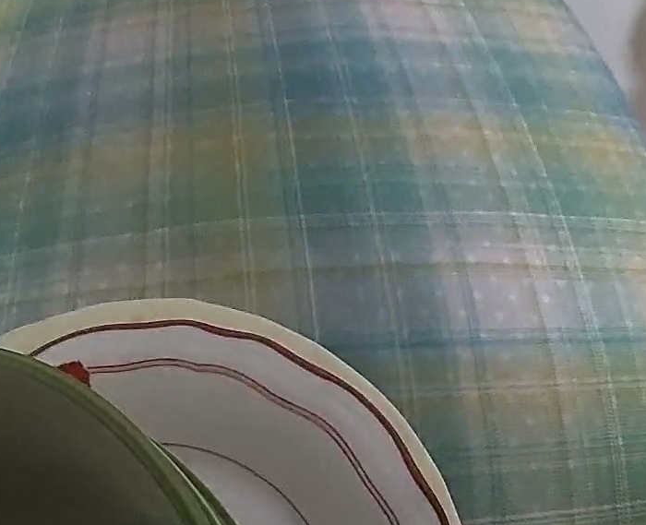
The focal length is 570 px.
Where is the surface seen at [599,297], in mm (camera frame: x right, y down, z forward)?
(123, 7, 233)

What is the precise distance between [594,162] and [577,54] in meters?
0.096

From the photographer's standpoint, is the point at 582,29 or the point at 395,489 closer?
the point at 395,489

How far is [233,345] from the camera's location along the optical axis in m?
0.156

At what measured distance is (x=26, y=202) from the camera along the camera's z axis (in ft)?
0.825

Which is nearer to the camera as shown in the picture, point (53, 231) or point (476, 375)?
point (476, 375)

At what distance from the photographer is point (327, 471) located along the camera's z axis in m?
0.145

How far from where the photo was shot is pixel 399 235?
242 millimetres

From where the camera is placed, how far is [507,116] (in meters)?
0.285

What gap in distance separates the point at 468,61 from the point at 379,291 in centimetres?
16.4

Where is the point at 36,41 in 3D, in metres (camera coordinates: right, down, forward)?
(-0.172, -0.158, 0.323)

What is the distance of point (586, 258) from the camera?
24.3 centimetres

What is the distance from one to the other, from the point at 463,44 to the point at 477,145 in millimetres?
84

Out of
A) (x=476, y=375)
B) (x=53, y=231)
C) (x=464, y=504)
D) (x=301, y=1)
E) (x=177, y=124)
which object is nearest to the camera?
(x=464, y=504)

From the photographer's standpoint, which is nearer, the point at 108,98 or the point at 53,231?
the point at 53,231

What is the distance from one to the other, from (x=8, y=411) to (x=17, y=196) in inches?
7.88

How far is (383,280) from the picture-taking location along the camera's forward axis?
230mm

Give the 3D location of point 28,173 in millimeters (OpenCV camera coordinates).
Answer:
(-144, -53, 261)

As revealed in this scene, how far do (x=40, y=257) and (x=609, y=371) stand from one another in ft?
0.824

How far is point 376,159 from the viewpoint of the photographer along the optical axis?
264mm

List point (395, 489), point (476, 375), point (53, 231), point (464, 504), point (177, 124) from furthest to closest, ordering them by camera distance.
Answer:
1. point (177, 124)
2. point (53, 231)
3. point (476, 375)
4. point (464, 504)
5. point (395, 489)

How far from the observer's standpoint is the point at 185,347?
6.17 inches

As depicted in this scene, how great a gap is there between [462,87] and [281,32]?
10.4 centimetres
